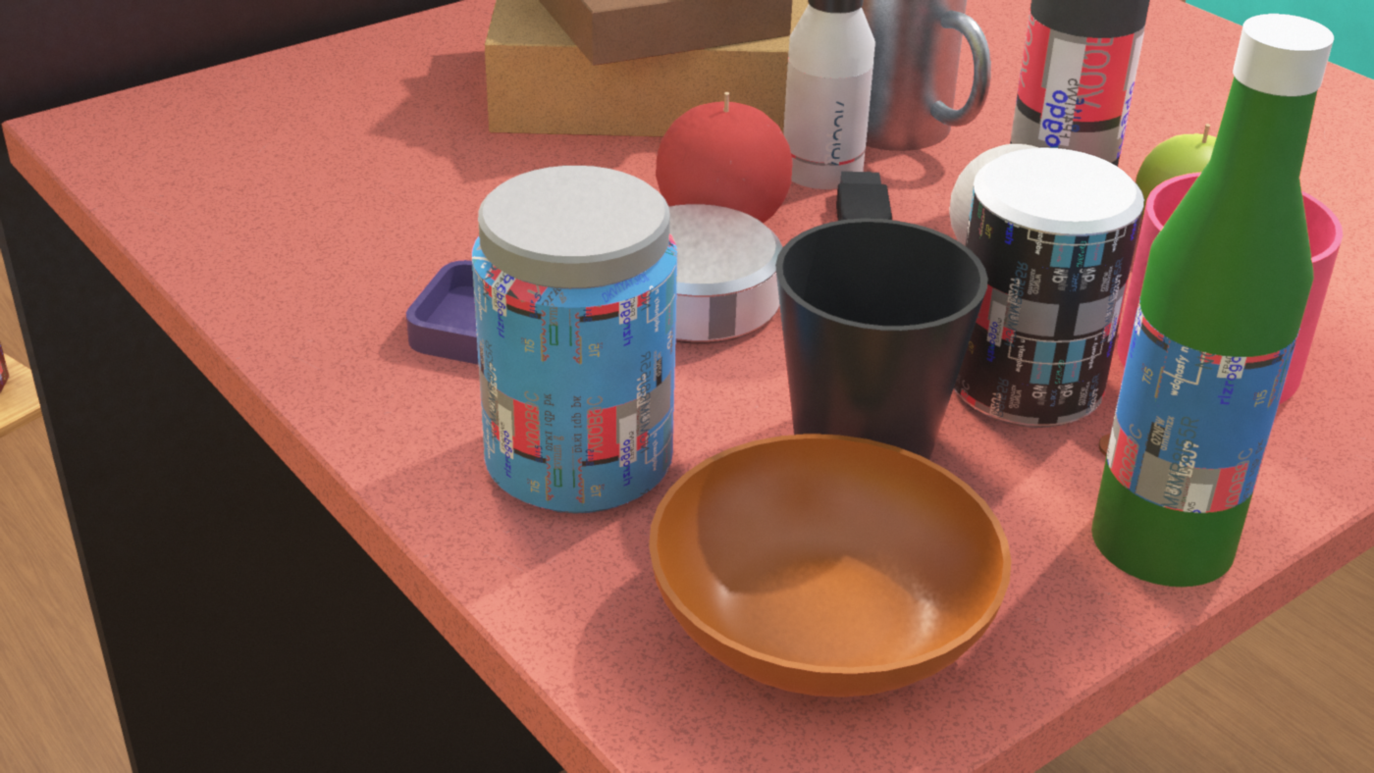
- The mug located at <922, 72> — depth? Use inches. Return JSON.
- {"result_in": 38.2}
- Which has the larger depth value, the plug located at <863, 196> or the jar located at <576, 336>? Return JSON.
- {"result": "plug"}
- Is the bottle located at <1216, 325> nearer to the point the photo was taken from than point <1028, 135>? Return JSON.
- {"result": true}
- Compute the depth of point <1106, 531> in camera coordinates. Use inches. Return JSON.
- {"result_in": 27.5}
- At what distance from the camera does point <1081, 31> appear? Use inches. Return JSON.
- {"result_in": 33.7}
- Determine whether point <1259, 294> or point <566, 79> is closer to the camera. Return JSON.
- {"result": "point <1259, 294>"}
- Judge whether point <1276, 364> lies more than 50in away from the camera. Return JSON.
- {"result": false}
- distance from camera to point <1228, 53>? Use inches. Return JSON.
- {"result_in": 44.1}
